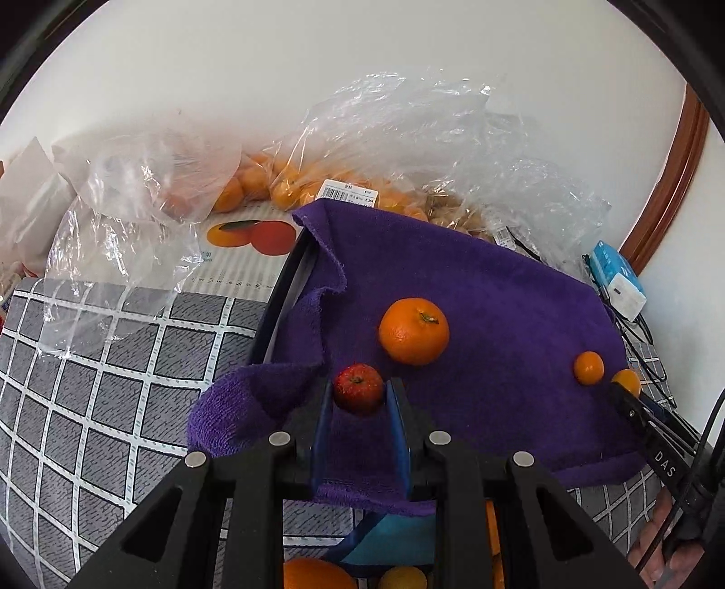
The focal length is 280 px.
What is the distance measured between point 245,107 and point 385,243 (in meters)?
0.256

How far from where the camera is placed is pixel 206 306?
16.5 centimetres

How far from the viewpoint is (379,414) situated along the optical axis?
14.6 centimetres

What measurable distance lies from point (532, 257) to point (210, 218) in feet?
1.153

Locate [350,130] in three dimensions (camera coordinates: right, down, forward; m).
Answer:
(-0.008, -0.197, 0.251)

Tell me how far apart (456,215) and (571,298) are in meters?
0.164

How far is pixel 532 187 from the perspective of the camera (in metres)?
0.273

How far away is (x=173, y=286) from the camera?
0.541 ft

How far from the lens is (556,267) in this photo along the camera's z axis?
281 mm

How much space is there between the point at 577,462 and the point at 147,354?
0.312m

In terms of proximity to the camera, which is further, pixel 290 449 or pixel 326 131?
pixel 326 131

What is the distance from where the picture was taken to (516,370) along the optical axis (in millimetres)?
187

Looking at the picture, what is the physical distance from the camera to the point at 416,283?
223mm

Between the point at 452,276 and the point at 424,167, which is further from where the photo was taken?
the point at 424,167

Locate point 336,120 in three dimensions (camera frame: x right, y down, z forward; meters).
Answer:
(-0.023, -0.206, 0.243)

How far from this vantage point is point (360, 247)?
22.4 cm

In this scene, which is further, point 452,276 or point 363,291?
point 452,276

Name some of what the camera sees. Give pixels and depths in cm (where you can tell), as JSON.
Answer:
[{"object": "dark tray", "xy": [277, 313], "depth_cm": 15.2}, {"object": "big mandarin", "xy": [413, 331], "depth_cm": 15.1}, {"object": "grey checked cover", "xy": [100, 385]}, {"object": "small red apple", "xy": [358, 388], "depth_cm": 11.1}, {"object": "purple towel", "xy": [476, 295], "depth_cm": 23.2}]
